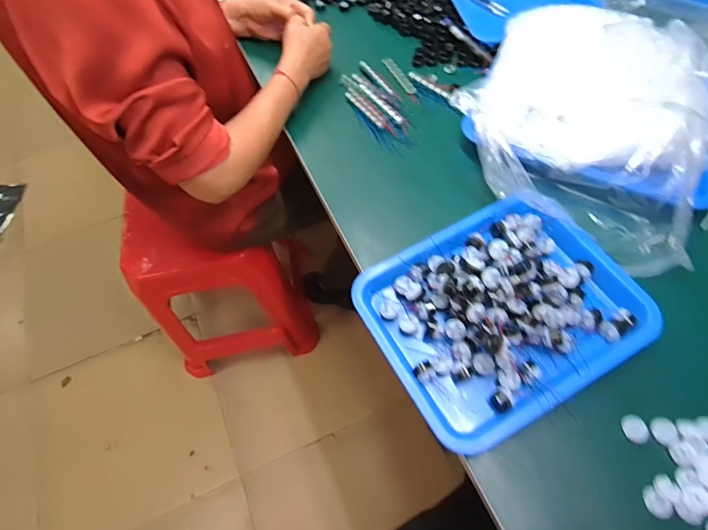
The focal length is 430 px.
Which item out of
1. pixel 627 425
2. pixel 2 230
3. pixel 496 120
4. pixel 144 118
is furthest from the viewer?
pixel 2 230

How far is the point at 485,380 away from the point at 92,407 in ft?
4.52

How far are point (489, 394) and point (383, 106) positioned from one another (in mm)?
457

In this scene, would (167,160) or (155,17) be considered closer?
(155,17)

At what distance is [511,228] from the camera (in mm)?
537

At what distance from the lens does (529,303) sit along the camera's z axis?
458mm

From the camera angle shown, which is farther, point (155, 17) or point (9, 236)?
point (9, 236)

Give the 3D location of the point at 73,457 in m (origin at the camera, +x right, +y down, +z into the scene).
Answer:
(-0.813, 0.559, 1.238)

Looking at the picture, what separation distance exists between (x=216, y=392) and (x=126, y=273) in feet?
1.58

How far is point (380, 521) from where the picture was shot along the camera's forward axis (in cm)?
109.5

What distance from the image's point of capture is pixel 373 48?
2.531ft

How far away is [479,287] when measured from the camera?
47.2 centimetres

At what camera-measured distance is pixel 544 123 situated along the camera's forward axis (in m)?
0.61

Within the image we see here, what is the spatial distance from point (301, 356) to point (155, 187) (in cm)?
74.5

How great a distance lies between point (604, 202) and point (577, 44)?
0.722 ft

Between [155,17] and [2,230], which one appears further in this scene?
[2,230]

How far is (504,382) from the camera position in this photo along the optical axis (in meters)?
0.45

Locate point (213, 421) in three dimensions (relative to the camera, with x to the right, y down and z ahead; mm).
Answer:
(-391, 438, 1194)

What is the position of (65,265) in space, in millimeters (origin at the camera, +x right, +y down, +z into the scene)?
(-1077, 3, 1594)

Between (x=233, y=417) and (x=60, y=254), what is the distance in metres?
0.98

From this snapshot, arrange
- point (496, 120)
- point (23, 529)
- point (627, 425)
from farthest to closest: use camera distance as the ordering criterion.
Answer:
point (23, 529) → point (496, 120) → point (627, 425)

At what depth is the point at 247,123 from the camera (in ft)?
1.97

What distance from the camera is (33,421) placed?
4.187ft
